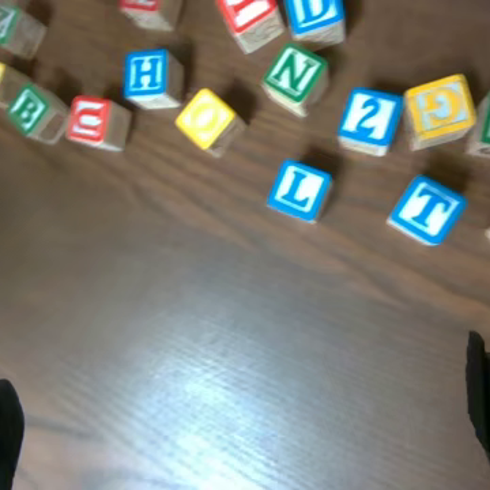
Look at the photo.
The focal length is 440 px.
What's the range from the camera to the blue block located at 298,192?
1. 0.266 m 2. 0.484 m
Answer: 1
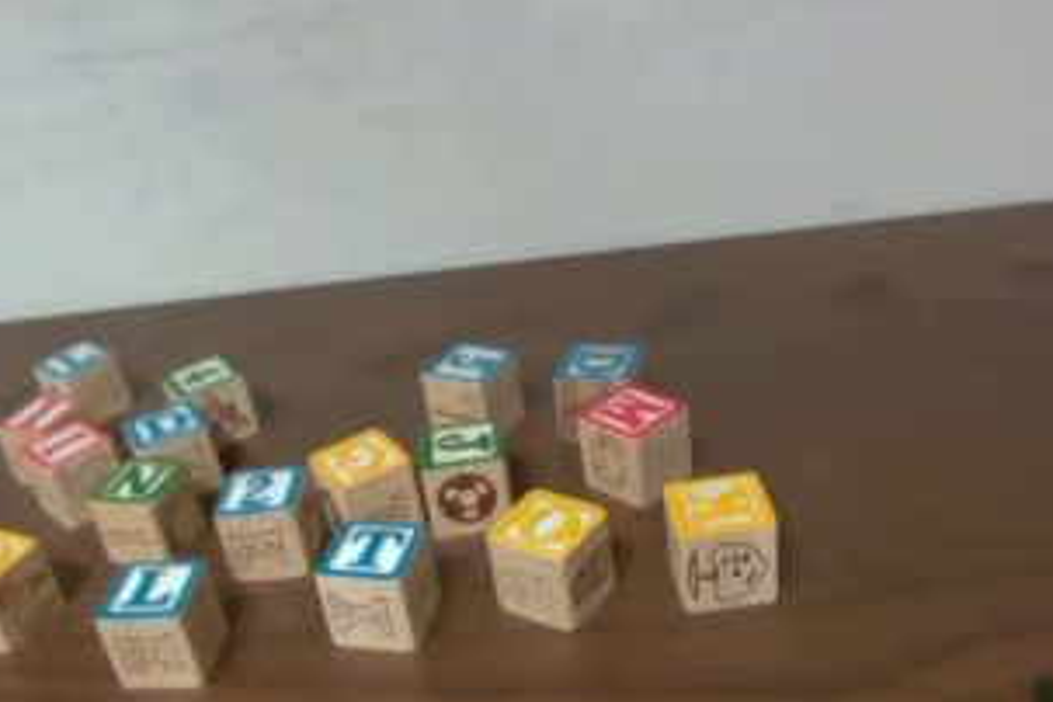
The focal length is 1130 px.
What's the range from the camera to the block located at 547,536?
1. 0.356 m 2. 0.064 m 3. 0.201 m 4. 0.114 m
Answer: 1
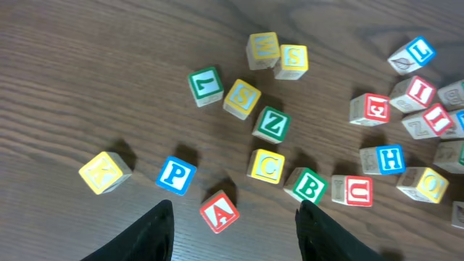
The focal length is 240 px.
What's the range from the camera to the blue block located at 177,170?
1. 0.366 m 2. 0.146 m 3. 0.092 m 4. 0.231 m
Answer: 4
